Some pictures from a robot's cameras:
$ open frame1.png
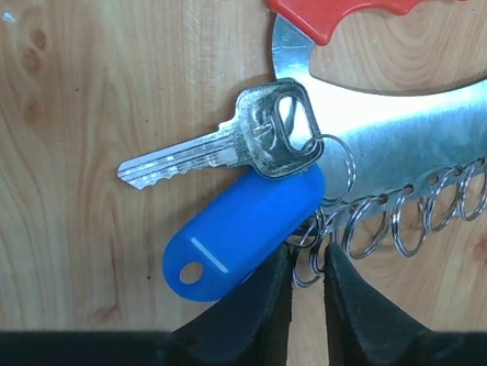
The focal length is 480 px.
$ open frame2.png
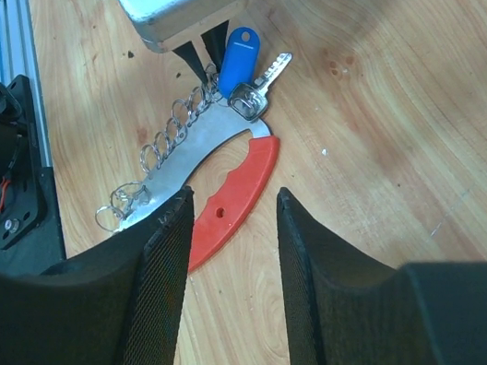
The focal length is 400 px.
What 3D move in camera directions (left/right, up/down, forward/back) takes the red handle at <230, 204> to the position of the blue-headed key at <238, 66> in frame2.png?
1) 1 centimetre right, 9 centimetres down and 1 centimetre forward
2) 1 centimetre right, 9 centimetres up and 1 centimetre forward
2
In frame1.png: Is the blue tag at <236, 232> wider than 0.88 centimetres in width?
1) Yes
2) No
1
